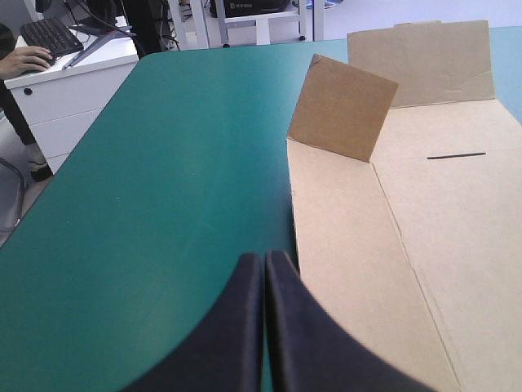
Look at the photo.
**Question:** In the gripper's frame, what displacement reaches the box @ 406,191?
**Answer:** Right: 0.140 meters, down: 0.077 meters, forward: 0.246 meters.

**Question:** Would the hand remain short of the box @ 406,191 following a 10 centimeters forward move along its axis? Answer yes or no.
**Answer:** Yes.

